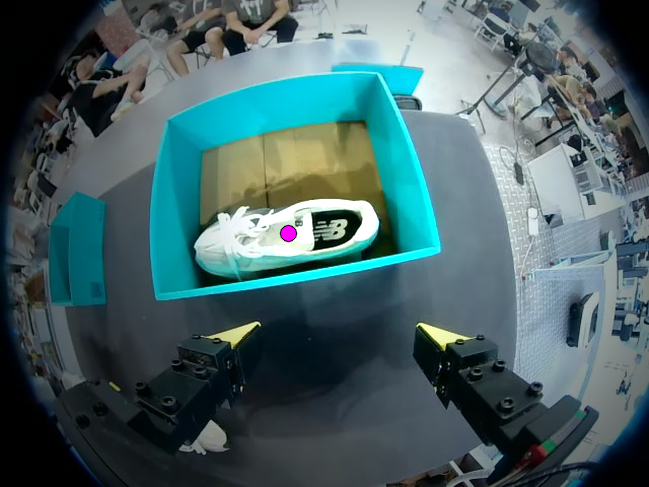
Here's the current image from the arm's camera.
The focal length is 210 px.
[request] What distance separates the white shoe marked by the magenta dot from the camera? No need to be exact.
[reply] 26 cm.
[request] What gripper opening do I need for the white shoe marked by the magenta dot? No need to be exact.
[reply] 8 cm.
